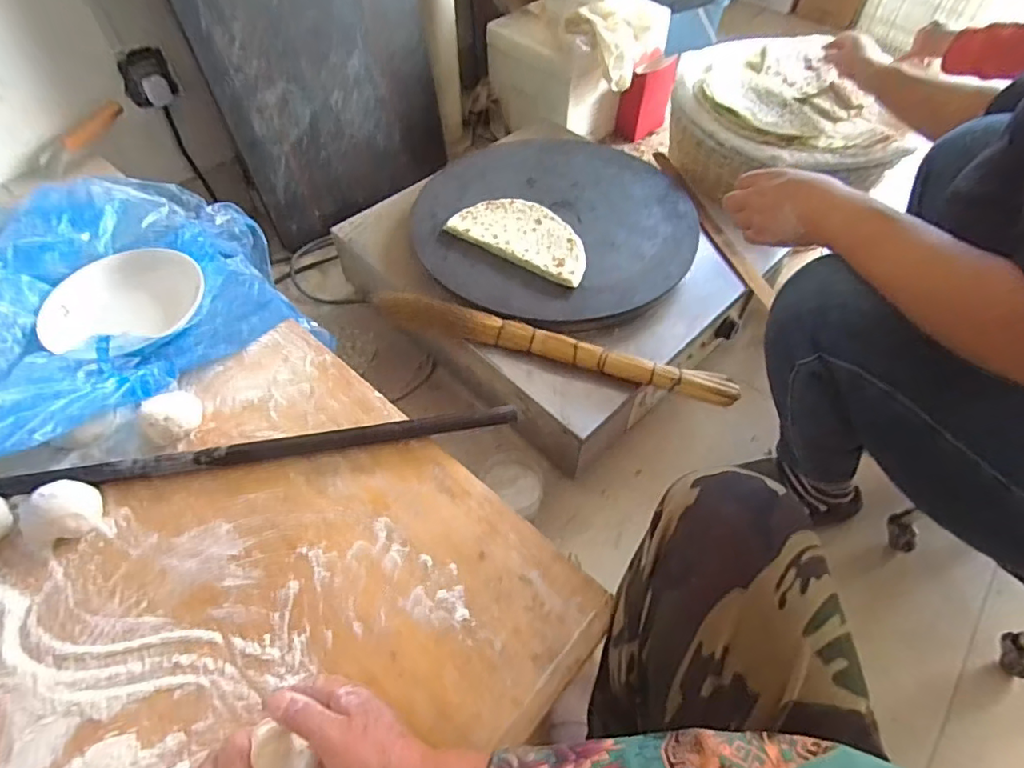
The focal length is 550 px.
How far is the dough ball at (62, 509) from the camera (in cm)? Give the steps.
Edge pixels: (19, 512), (104, 512)
True span ≈ 8.5 cm
Span in the image = 104 - 19 = 85 px
Distance = focal length · true span / span in the image = 550 · 8.5 / 85 = 55.0 cm
